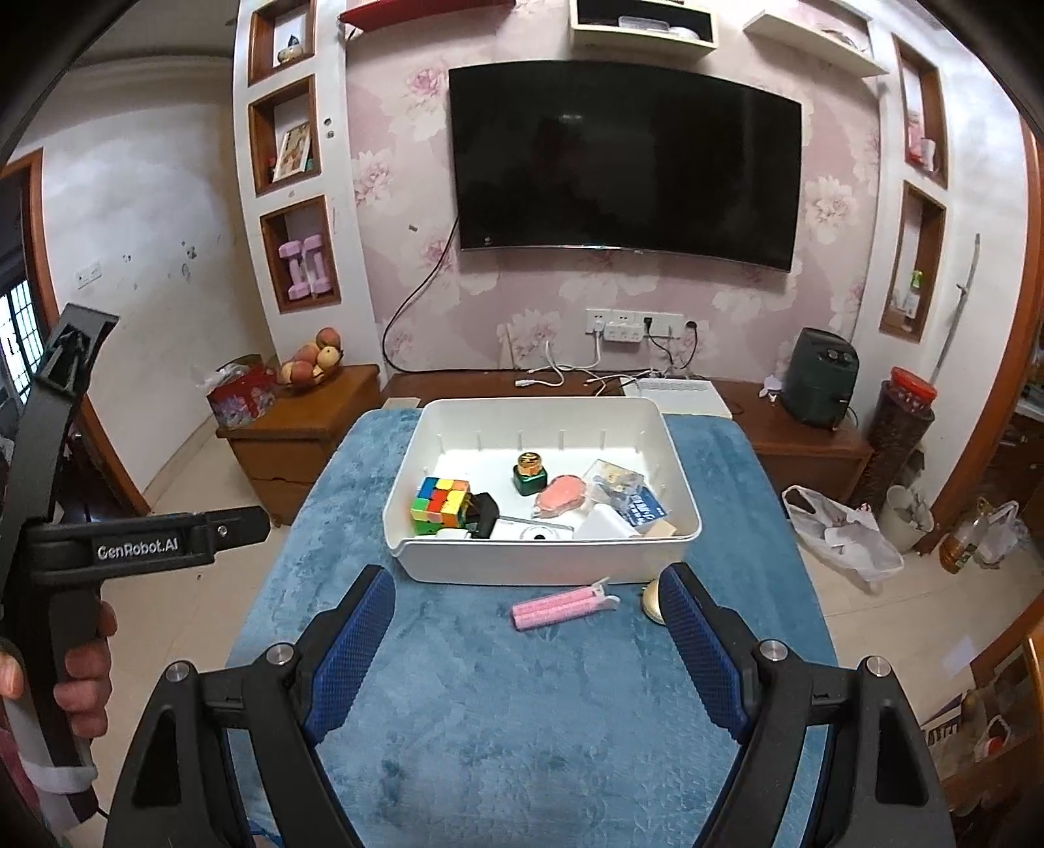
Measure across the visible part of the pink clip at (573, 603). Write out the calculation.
True span ≈ 9.8 cm
Endpoints: (512, 619), (610, 594)
Span in pixels = √((610 - 512)² + (619 - 594)²) = 101 px
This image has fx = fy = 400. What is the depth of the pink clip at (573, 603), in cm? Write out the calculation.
Depth = focal length · true span / span in pixels = 400 · 9.8 / 101 = 38.8 cm
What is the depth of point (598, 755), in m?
0.270
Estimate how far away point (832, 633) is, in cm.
90.7
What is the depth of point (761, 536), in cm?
44.2
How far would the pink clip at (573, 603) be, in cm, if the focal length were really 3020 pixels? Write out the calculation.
Depth = focal length · true span / span in pixels = 3020 · 9.8 / 101 = 293.0 cm
